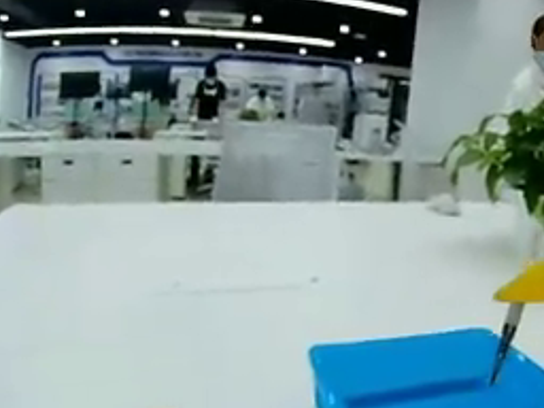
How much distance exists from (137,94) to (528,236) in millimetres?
5063

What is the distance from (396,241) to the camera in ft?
2.811

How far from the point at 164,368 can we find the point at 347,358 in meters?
0.181

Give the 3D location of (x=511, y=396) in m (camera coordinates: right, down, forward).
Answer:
(0.190, 0.165, 0.312)

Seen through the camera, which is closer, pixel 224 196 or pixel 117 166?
pixel 224 196

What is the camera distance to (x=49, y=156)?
2.522 meters

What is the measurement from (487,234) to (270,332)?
0.641 m

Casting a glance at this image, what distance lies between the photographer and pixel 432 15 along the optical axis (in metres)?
3.431

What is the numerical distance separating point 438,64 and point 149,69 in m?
3.430

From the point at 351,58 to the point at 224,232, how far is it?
14.732 feet

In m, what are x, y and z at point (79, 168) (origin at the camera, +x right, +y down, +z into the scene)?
(-1.191, -0.203, 2.559)

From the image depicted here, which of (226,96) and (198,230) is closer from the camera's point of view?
(198,230)

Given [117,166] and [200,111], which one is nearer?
[117,166]

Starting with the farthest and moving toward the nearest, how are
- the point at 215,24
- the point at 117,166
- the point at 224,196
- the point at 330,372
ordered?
the point at 215,24 > the point at 117,166 > the point at 224,196 > the point at 330,372

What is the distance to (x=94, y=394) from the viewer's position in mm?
353

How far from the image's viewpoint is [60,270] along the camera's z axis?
640 mm

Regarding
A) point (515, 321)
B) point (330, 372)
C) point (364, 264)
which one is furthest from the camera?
point (364, 264)

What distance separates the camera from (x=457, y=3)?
10.061 ft

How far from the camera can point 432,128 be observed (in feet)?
11.065

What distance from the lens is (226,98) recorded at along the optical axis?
5124mm

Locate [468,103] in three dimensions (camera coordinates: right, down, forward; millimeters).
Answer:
(1366, -732, 2907)

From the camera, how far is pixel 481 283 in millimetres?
618

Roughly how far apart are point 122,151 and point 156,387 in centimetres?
240.6
